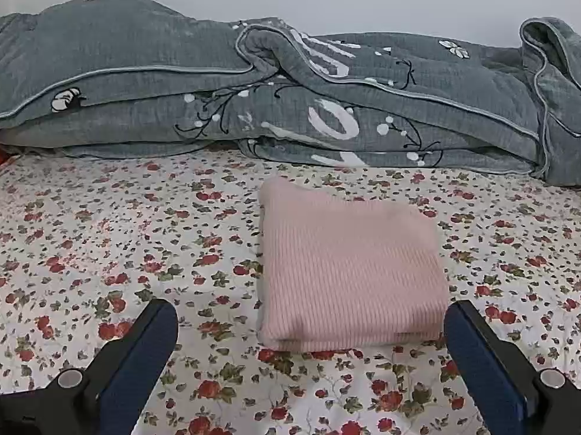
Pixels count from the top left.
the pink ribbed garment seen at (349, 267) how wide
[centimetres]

That'd be about 19 centimetres.

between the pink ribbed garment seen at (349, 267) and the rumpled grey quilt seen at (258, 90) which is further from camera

The farther one is the rumpled grey quilt.

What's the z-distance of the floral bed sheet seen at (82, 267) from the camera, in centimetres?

The depth is 39 centimetres.

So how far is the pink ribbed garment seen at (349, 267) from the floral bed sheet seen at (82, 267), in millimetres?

Best guess: 336 millimetres.

